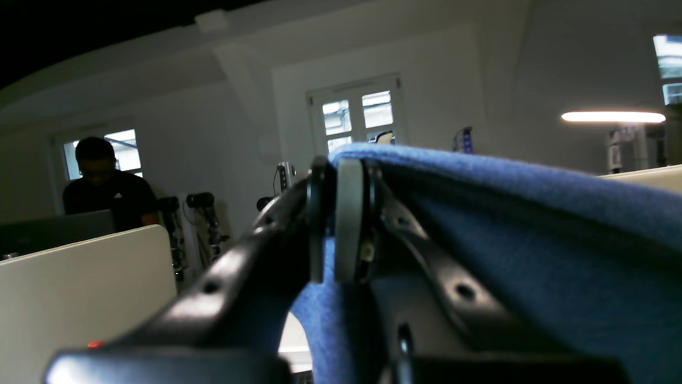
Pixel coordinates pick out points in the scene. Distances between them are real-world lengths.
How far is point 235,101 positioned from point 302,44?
2.734ft

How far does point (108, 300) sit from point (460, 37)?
2.876 m

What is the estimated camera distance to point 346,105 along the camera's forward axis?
2.718 m

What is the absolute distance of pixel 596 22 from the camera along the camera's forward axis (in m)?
2.252

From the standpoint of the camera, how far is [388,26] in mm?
2563

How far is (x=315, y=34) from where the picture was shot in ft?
8.764

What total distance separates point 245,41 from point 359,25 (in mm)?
1072

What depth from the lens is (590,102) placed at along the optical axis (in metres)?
2.293

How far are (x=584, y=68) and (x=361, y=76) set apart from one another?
5.883 feet

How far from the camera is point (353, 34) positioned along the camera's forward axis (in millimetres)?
2625

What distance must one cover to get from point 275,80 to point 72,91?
7.159ft

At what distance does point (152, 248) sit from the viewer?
122.2 centimetres

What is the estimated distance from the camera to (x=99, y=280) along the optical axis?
1.002 meters

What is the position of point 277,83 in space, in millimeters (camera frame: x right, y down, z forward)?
(-604, -1033, 2805)

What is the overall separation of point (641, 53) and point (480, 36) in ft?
3.940

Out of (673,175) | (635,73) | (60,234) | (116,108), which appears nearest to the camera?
(673,175)

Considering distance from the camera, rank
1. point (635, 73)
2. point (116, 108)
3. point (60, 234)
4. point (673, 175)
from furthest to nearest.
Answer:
1. point (116, 108)
2. point (635, 73)
3. point (60, 234)
4. point (673, 175)

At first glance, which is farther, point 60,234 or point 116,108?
point 116,108

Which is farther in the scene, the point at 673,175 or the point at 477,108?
the point at 477,108

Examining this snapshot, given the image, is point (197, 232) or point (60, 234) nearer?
point (60, 234)

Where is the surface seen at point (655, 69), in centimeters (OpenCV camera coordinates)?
(242.4, -94.1, 218.8)

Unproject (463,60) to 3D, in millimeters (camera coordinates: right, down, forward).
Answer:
(1041, -1114, 2488)

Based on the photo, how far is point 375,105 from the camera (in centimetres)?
267.4
